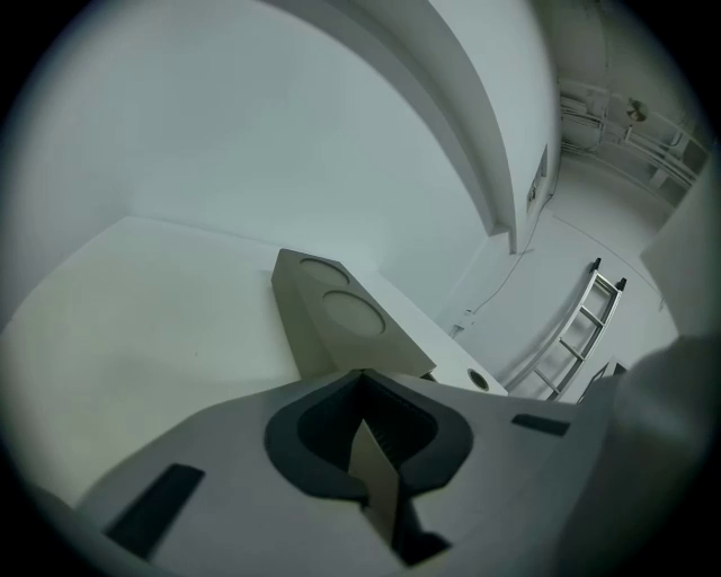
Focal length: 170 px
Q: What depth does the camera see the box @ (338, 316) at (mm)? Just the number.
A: 177
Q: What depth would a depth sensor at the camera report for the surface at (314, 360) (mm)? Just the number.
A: 145
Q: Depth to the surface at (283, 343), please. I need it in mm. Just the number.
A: 190
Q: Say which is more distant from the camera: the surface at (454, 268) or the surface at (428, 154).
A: surface at (454, 268)
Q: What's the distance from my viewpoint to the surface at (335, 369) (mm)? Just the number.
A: 131
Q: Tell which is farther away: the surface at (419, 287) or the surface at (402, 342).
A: surface at (419, 287)
